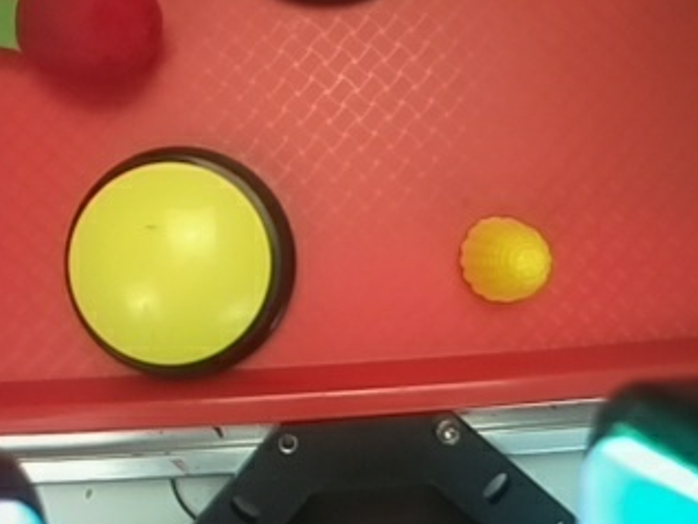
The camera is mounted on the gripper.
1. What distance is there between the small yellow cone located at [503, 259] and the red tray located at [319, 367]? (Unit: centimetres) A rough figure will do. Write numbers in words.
Eight centimetres
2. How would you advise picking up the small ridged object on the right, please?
Grip it gently by its sides
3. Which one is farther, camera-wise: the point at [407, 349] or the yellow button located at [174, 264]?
The point at [407, 349]
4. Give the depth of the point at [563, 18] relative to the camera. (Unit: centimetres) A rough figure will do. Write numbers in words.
Twenty-eight centimetres
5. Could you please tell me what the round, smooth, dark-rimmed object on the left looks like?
A yellow push button
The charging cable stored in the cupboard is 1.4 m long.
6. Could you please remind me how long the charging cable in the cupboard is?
The charging cable in the cupboard is 1.4 m long.
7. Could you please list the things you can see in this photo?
A red tray holds a round yellow button with a dark rim, a small ridged yellow object and a rounded red object, with part of the gripper at the bottom edge.
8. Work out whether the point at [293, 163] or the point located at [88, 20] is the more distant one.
The point at [293, 163]
